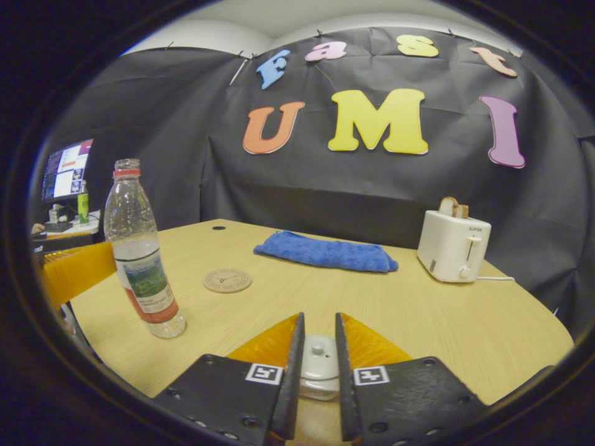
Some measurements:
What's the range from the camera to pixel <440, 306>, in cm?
roughly 24.2 cm
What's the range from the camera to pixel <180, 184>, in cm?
roughly 94.0 cm
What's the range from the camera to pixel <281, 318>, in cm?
roughly 24.2 cm
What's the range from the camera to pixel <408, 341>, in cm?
roughly 17.8 cm
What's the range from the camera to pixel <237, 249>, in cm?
roughly 51.3 cm
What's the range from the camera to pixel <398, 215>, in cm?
roughly 57.0 cm
